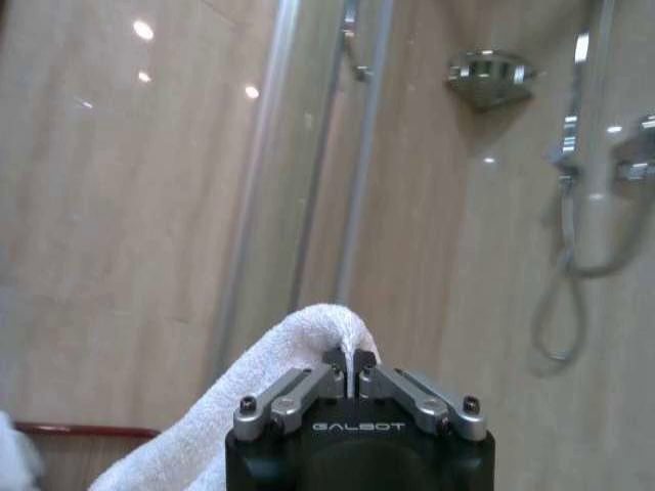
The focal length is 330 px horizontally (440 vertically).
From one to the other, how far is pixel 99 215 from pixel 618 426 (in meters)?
1.460

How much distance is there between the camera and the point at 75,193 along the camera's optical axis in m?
0.754

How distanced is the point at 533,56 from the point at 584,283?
0.752m

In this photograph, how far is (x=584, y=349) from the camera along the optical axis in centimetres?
104.7

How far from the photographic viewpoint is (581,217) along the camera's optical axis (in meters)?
1.132

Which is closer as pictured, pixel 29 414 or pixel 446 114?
pixel 29 414

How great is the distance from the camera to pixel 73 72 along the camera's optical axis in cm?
74.7

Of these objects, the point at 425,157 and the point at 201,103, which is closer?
the point at 201,103

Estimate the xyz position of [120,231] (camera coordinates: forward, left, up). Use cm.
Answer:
(80.3, 52.2, 3.1)

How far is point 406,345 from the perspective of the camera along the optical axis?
1.304m

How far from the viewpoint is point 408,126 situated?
1.285 m

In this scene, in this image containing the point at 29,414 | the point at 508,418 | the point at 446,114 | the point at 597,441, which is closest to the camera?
the point at 29,414

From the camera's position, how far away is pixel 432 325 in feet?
4.511

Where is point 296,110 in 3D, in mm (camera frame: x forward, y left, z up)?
(1011, 111, 317)

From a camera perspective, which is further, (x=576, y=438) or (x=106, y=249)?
(x=576, y=438)

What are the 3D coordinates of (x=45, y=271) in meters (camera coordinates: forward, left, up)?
(0.729, 0.644, -0.039)

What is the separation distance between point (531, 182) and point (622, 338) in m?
0.511

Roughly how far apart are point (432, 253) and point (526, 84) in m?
0.644

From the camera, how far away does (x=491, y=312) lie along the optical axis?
1313mm

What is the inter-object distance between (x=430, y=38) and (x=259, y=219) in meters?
0.923

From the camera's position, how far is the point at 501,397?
1.216m

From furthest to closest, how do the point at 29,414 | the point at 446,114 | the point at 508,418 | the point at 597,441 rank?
the point at 446,114 > the point at 508,418 > the point at 597,441 > the point at 29,414

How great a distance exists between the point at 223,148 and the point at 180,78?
6.65 inches
